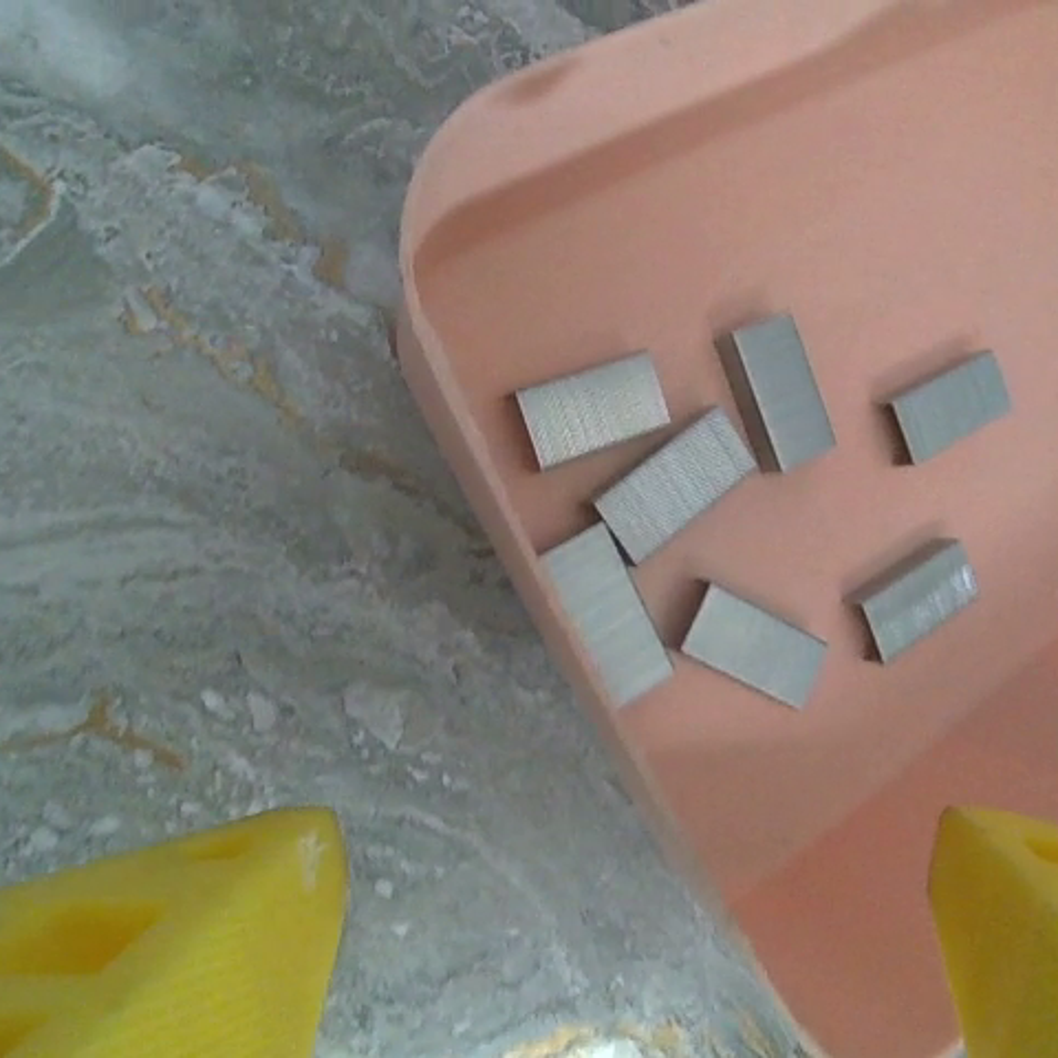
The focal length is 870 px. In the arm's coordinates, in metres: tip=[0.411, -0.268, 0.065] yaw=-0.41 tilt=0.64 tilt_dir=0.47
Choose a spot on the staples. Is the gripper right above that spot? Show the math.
Staples: pixel (671, 486)
Spot straight below the gripper: (512, 766)
Gap right in the picture ≈ 0.022 m
Gap up in the picture ≈ 0.044 m
Picture right, in the arm's axes = (cos(yaw), sin(yaw)) = (cos(-0.41), sin(-0.41)) = (0.917, -0.399)
Picture up, in the arm's axes = (-sin(yaw), cos(yaw)) = (0.399, 0.917)
Move = gap right · picture right + gap up · picture up = 0.022 · (0.917, -0.399) + 0.044 · (0.399, 0.917) = (0.038, 0.032) m
New position = tip + move = (0.411, -0.268) + (0.038, 0.032) = (0.449, -0.236) m
Length of the move = √(0.038² + 0.032²) = 0.050 m
Lined up (within 0.02 m)? 0.050 ≥ 0.02, so no
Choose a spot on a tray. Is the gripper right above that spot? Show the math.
Tray: pixel (968, 133)
Spot straight below the gripper: (512, 766)
Gap right in the picture ≈ 0.089 m
Gap up in the picture ≈ 0.115 m
Picture right, in the arm's axes = (cos(yaw), sin(yaw)) = (cos(-0.41), sin(-0.41)) = (0.917, -0.399)
Picture up, in the arm's axes = (-sin(yaw), cos(yaw)) = (0.399, 0.917)
Move = gap right · picture right + gap up · picture up = 0.089 · (0.917, -0.399) + 0.115 · (0.399, 0.917) = (0.127, 0.070) m
New position = tip + move = (0.411, -0.268) + (0.127, 0.070) = (0.538, -0.198) m
Length of the move = √(0.127² + 0.070²) = 0.145 m
Lined up (within 0.02 m)? 0.145 ≥ 0.02, so no
